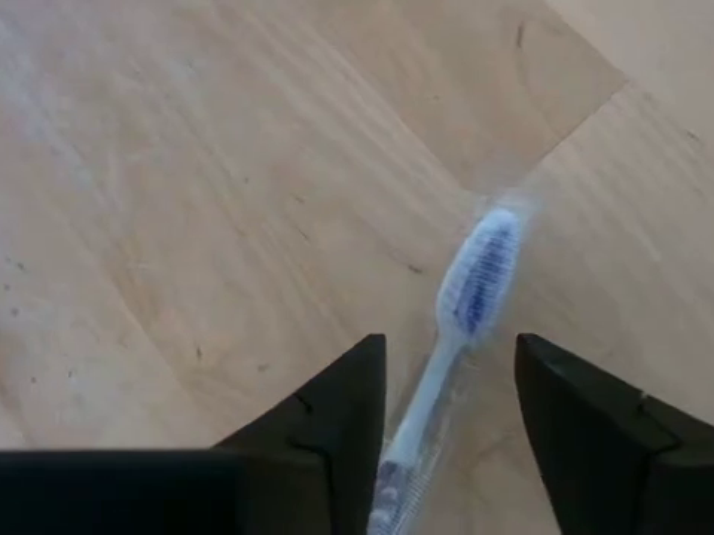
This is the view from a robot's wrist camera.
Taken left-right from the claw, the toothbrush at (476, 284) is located 0.007 m right.
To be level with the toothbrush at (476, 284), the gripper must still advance 0.011 m.
